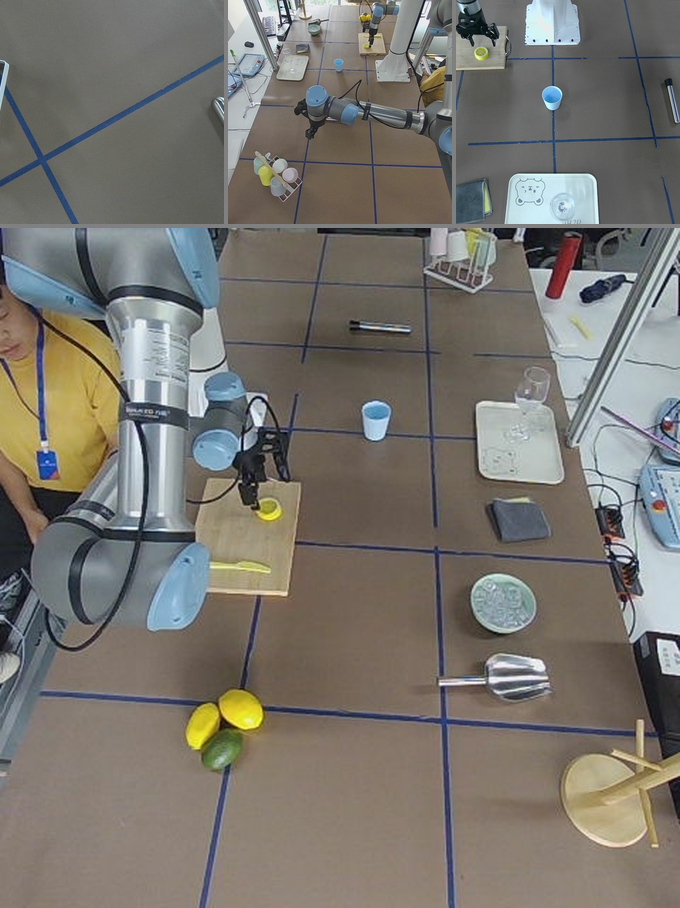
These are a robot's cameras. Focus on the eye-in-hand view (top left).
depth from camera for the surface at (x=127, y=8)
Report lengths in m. 0.418
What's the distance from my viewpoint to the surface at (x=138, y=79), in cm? 40.0
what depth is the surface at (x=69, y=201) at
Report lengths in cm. 36.9
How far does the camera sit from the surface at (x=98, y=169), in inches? 14.8
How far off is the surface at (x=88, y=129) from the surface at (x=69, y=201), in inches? 4.7
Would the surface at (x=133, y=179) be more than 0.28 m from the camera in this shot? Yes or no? yes
